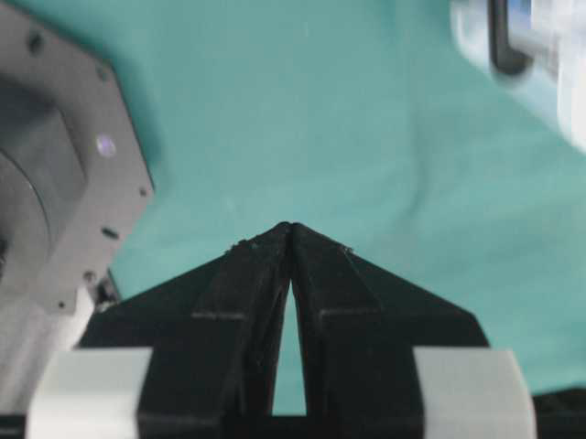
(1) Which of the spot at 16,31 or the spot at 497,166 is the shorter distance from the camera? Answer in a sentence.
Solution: That's the spot at 16,31.
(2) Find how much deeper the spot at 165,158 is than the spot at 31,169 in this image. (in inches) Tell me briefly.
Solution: By about 2.2 inches.
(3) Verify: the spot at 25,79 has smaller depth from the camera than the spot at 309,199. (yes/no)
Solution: Yes.
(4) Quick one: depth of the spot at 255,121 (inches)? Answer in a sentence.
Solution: The depth is 15.1 inches.
